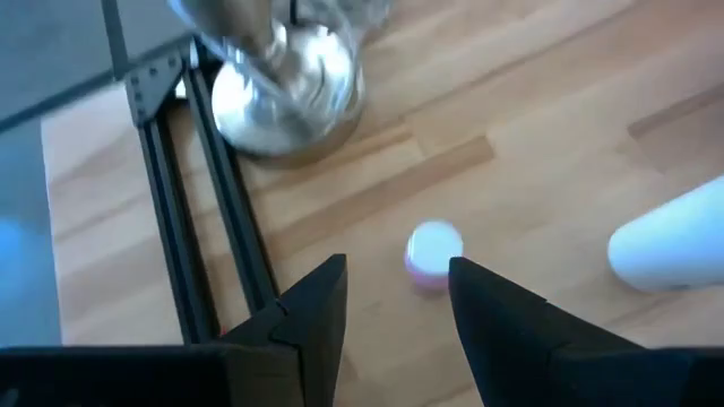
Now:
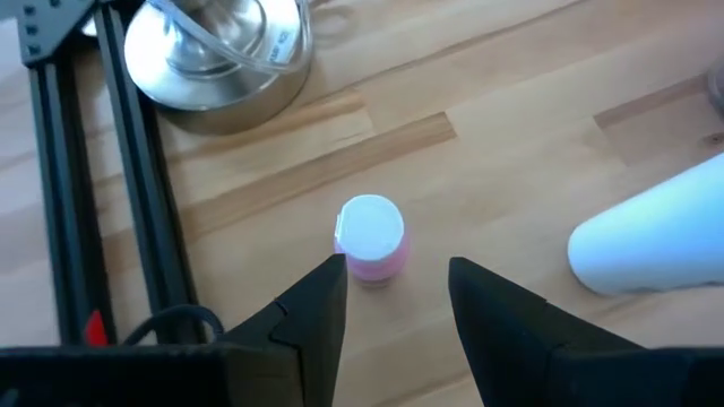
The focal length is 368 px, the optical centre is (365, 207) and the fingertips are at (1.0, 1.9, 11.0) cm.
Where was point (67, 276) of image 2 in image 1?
[184, 294]
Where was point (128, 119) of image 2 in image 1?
[218, 163]
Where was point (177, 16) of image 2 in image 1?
[254, 77]
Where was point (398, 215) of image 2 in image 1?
[454, 231]
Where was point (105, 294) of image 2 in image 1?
[213, 309]
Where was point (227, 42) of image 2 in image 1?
[296, 95]
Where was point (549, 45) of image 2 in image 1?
[579, 64]
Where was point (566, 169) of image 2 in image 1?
[602, 179]
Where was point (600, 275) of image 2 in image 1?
[641, 274]
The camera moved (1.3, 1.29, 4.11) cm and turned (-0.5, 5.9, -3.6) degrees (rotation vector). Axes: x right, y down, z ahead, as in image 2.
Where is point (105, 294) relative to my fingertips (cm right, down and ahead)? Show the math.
In image 1: (213, 309)
Lens distortion: small
With the camera's turn undone = (213, 309) rotated by (0.5, -5.9, 3.6) degrees = (160, 299)
Parallax in x = 160 − 105 = 55 px
Pixels from centre = 160 − 365 = -205 px
Depth = (focal length × move right − pixels from centre × move ahead) / parallax = (368 × 1.3 − (-205) × 4.11) / 55 = (478.4 − (-842.55)) / 55 = 1320.95 / 55 = 24.0 cm
Right of the camera ≈ -17.2 cm
Down from the camera ≈ 5.8 cm
From the fingertips = (right, down, depth) − fingertips = (-17.2, 5.8, 24.0) − (1.0, 1.9, 11.0) = (-18.2, 3.9, 13.0) cm
Between the fingers? no
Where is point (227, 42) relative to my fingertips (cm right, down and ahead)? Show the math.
In image 1: (296, 95)
Lens distortion: small
With the camera's turn undone = (296, 95) rotated by (0.5, -5.9, 3.6) degrees = (263, 83)
Parallax in y = 83 − 42 = 41 px
Pixels from centre = 83 − 207 = -124 px
Depth = (focal length × move down − pixels from centre × move ahead) / parallax = (368 × 1.29 − (-124) × 4.11) / 41 = (474.72 − (-509.64)) / 41 = 984.36 / 41 = 24.0 cm
Right of the camera ≈ -9.1 cm
Down from the camera ≈ -10.9 cm
From the fingertips = (right, down, depth) − fingertips = (-9.1, -10.9, 24.0) − (1.0, 1.9, 11.0) = (-10.1, -12.8, 13.0) cm
Between the fingers? no
